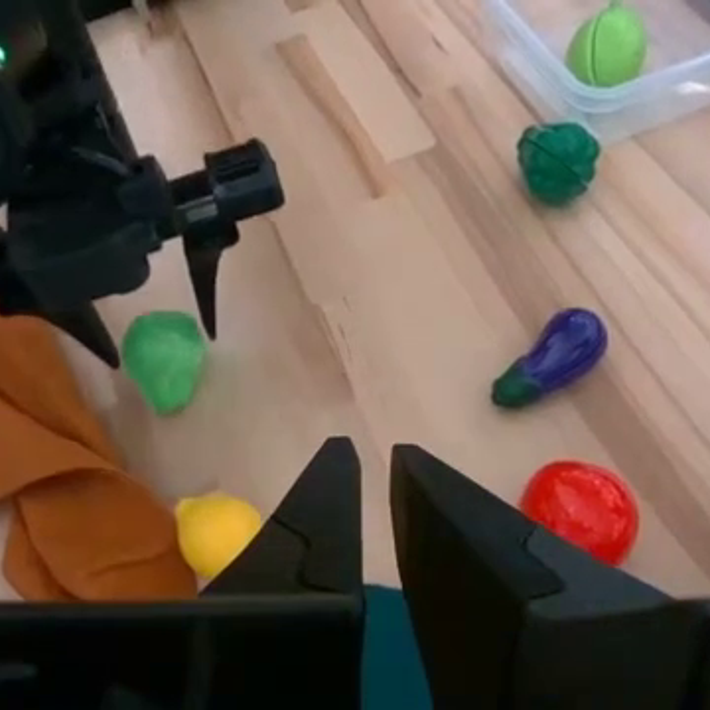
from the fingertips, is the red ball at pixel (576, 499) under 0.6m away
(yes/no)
yes
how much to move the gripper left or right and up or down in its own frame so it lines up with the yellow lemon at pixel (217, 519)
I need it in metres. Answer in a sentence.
In the gripper frame, pointing the fingers straight at the yellow lemon at pixel (217, 519) calls for a shift of 0.054m to the left and 0.134m down.
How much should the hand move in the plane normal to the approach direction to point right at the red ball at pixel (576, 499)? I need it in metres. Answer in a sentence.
In the gripper frame, pointing the fingers straight at the red ball at pixel (576, 499) calls for a shift of 0.119m to the right and 0.113m down.
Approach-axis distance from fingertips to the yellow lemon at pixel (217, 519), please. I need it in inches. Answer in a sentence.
To be level with the yellow lemon at pixel (217, 519), the gripper must still advance 7.1in.
